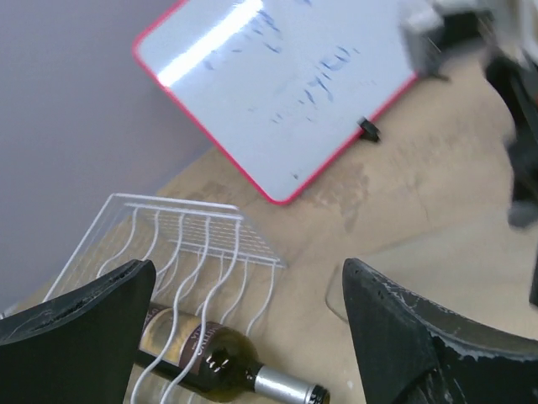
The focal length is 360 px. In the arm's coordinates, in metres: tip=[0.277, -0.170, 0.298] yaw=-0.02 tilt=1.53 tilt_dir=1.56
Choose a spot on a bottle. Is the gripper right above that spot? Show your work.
Bottle: pixel (229, 374)
Going straight down, the gripper lands: below the image
Gap right in the image ~ -0.129 m
Gap up in the image ~ 0.027 m
Image right, in the arm's axes = (cos(yaw), sin(yaw)) = (cos(-0.02), sin(-0.02)) = (1.000, -0.020)
Image up, in the arm's axes = (-sin(yaw), cos(yaw)) = (0.020, 1.000)
Move = gap right * image right + gap up * image up = -0.129 * (1.000, -0.020) + 0.027 * (0.020, 1.000) = (-0.128, 0.030) m
Goal = tip + move = (0.277, -0.170) + (-0.128, 0.030) = (0.149, -0.140) m
Length of the move = sqrt((-0.128)**2 + 0.030**2) = 0.131 m
Lined up (within 0.02 m)? 0.131 >= 0.02, so no
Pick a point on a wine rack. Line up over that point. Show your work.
Wine rack: pixel (218, 264)
Going straight down, the gripper lands: below the image
Gap right in the image ~ -0.183 m
Gap up in the image ~ 0.195 m
Image right, in the arm's axes = (cos(yaw), sin(yaw)) = (cos(-0.02), sin(-0.02)) = (1.000, -0.020)
Image up, in the arm's axes = (-sin(yaw), cos(yaw)) = (0.020, 1.000)
Move = gap right * image right + gap up * image up = -0.183 * (1.000, -0.020) + 0.195 * (0.020, 1.000) = (-0.179, 0.199) m
Goal = tip + move = (0.277, -0.170) + (-0.179, 0.199) = (0.098, 0.029) m
Length of the move = sqrt((-0.179)**2 + 0.199**2) = 0.268 m
Lined up to begin with (within 0.02 m)? 0.268 >= 0.02, so no
